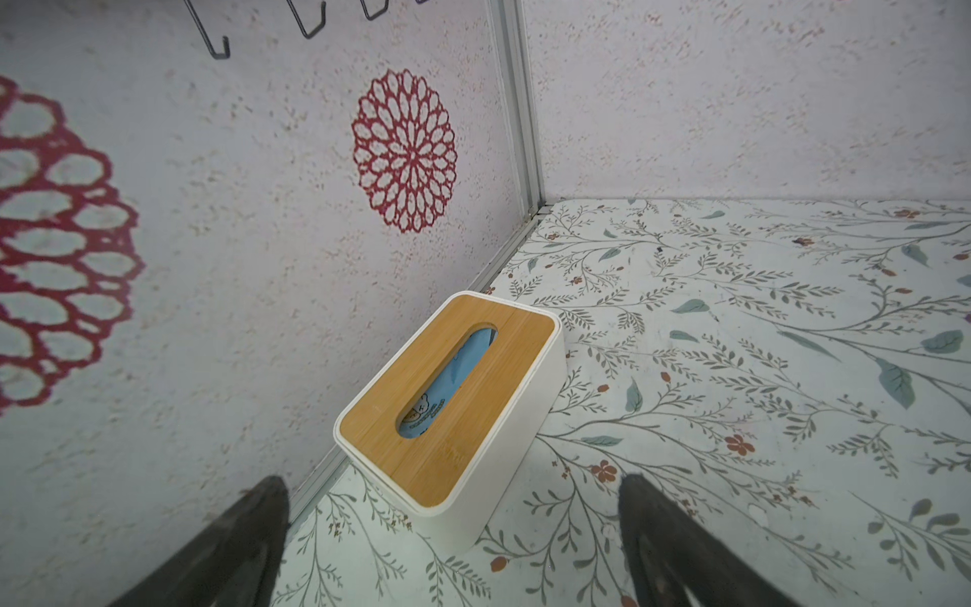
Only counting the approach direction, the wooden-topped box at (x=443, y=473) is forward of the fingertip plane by 3.4 in.
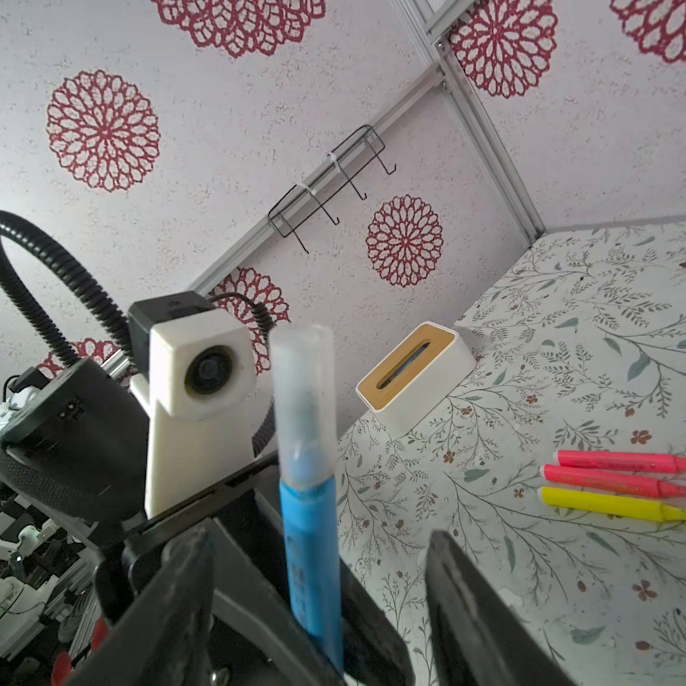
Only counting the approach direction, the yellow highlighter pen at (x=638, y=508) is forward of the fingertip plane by 6.3 in.
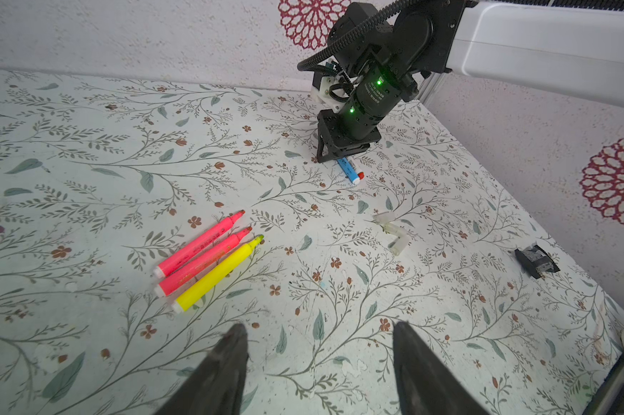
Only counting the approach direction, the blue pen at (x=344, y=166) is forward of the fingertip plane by 15.0 in.
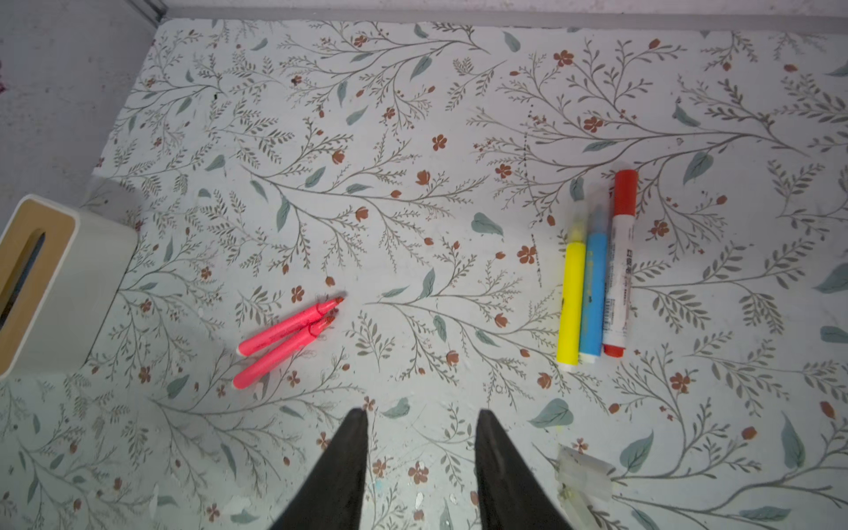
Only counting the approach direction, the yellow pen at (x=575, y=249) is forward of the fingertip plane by 6.4 in.
